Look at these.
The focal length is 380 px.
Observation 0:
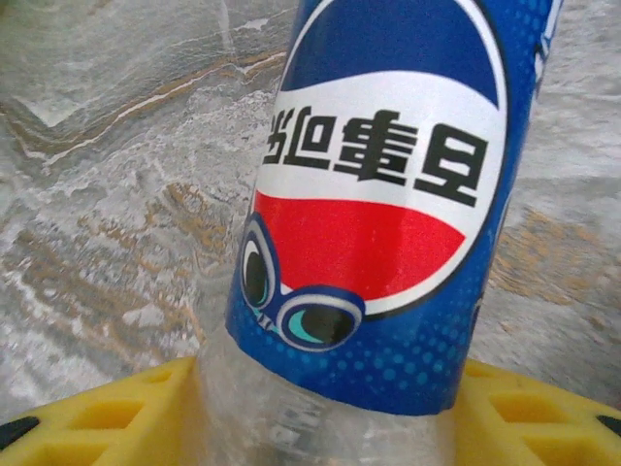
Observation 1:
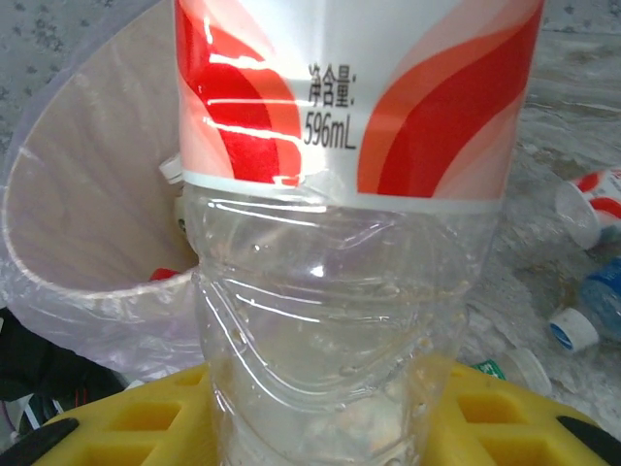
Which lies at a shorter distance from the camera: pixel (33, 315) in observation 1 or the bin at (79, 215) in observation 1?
pixel (33, 315) in observation 1
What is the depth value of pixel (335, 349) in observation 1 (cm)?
around 6.8 cm
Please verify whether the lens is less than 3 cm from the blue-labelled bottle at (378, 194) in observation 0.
no
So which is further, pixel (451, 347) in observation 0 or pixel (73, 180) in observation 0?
pixel (73, 180) in observation 0
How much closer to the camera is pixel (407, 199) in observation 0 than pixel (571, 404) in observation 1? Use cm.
25.5 cm
